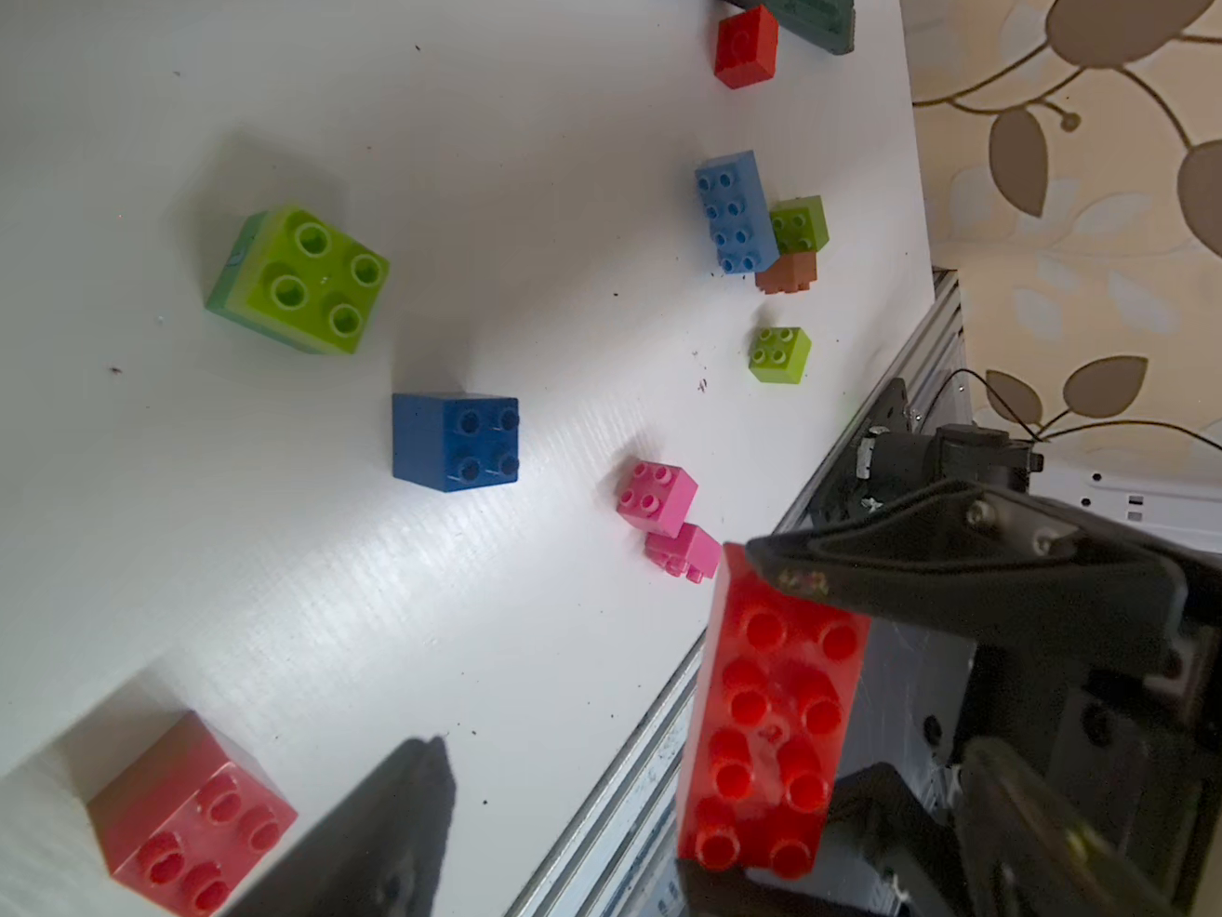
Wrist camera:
If a scanner swept across the photo starting from its left edge, which would it reach first, the held brick at pixel (x=772, y=723) or the blue cube at pixel (x=454, y=442)?
[A] the held brick
[B] the blue cube
[B] the blue cube
To guard the blue cube at pixel (x=454, y=442) against a sideways collision with the held brick at pixel (x=772, y=723), on which side of the blue cube at pixel (x=454, y=442) should a bumper go, right or left?
[A] left
[B] right
[B] right
If the image is covered over from the bottom upward, is the light blue brick at pixel (x=735, y=211) hidden before the held brick at pixel (x=772, y=723)?
[A] no
[B] yes
[A] no
Judging sizes from this photo as if everything were the same distance away, would you overestimate or underestimate the size of the blue cube at pixel (x=454, y=442) relative to the light blue brick at pixel (x=735, y=211)?
[A] overestimate
[B] underestimate
[A] overestimate
